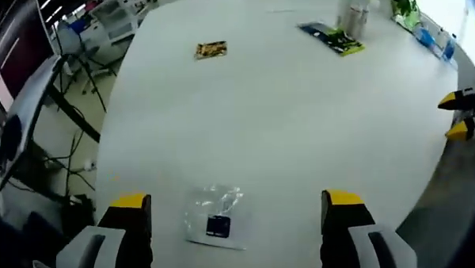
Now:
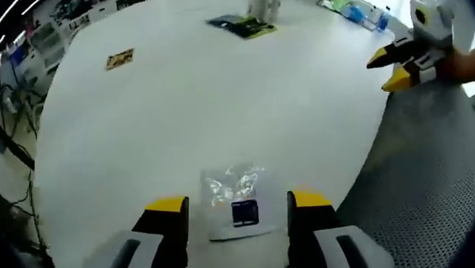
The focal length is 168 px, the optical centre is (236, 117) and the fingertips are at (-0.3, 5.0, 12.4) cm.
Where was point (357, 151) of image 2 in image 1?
[411, 186]
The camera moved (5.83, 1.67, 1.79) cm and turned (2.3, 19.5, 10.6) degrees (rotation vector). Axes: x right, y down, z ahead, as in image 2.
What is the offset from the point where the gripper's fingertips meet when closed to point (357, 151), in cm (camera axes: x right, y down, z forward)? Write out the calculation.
Match in image 1: (411, 186)
Lens distortion: too large to triangulate
Depth by eye: about 15.9 cm
Right of the camera: about 14.4 cm
Down from the camera: about 4.1 cm
From the fingertips = (right, down, depth) - fingertips = (14.4, 4.1, 15.9) - (-0.3, 5.0, 12.4) = (14.7, -0.9, 3.5) cm
Between the fingers? no
